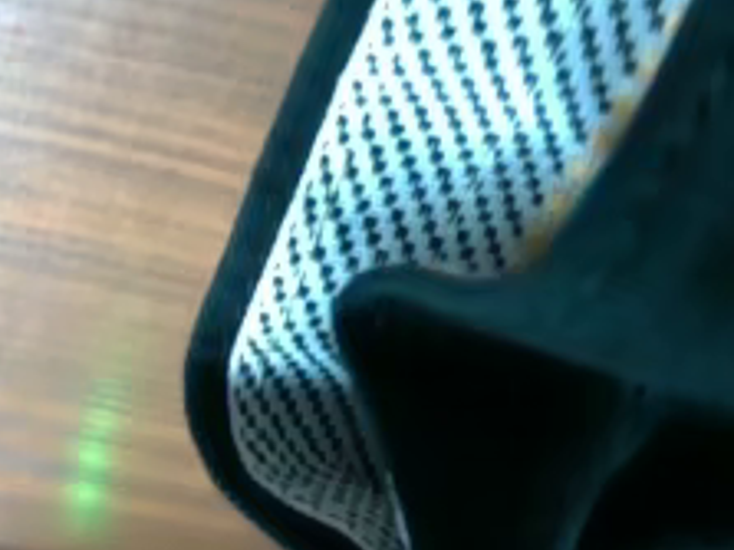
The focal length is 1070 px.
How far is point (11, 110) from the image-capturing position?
9.9cm

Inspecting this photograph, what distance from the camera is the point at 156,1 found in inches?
3.29

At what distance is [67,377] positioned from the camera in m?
0.160

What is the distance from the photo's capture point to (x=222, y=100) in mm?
94

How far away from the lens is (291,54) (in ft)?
0.286

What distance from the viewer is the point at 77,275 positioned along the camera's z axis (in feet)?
0.421

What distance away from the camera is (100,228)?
0.117 m
